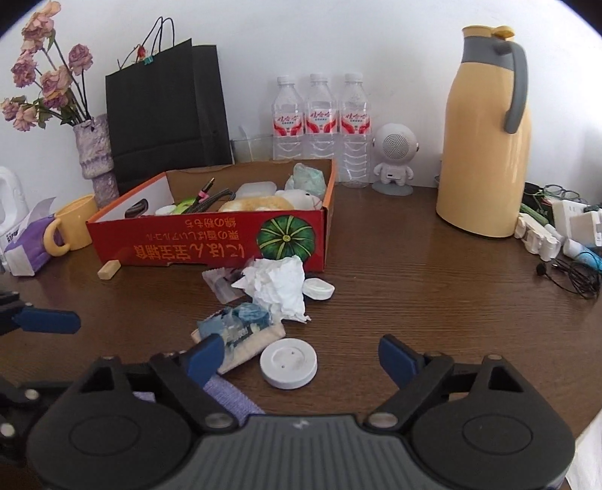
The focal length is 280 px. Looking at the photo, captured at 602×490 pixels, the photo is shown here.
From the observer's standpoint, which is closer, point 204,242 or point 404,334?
point 404,334

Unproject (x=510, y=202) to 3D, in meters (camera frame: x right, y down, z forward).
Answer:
(0.299, -0.100, 0.312)

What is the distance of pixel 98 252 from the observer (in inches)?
12.92

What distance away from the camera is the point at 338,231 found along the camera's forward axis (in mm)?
374

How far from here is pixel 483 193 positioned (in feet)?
1.047

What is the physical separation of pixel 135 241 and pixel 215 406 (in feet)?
1.039

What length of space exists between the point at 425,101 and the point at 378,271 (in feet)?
1.338

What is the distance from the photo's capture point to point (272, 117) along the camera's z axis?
1.701 feet

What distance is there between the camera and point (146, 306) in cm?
26.6

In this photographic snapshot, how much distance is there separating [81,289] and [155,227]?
0.156 metres

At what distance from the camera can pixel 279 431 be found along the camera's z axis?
53 millimetres

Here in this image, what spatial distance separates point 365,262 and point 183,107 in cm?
42.6

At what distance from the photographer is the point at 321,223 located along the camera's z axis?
26.3cm

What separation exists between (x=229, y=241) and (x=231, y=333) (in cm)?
12.4

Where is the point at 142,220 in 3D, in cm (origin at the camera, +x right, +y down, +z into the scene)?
(-18.7, -6.0, 28.5)

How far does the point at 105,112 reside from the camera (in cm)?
52.1

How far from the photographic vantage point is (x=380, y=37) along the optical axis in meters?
0.385

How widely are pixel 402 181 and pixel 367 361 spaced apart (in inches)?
16.19

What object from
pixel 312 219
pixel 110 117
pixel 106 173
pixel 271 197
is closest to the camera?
pixel 312 219

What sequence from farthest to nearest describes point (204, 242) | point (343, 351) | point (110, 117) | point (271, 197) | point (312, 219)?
point (110, 117) → point (271, 197) → point (204, 242) → point (312, 219) → point (343, 351)

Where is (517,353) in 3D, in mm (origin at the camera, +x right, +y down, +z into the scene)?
(188, 71, 182)

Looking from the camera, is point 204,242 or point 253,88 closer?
point 204,242

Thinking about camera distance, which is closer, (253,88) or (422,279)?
(422,279)
